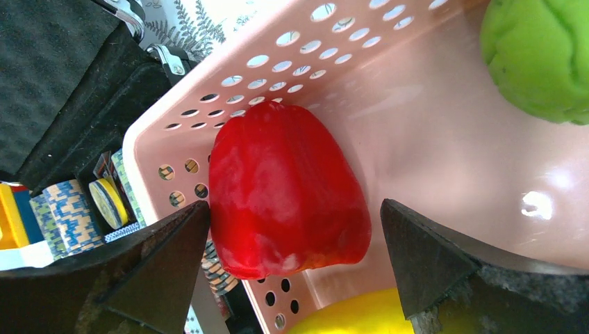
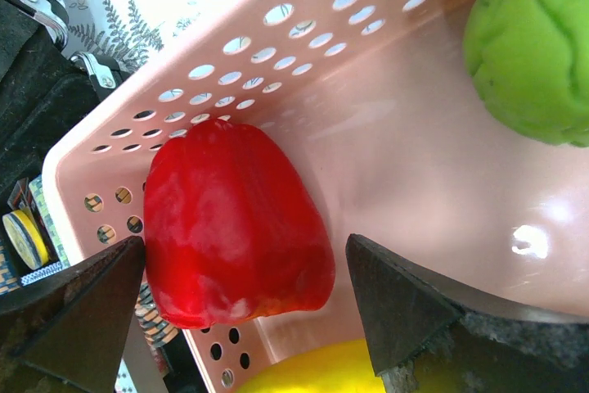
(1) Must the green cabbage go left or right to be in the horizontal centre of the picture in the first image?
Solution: left
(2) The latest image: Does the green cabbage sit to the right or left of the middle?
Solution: right
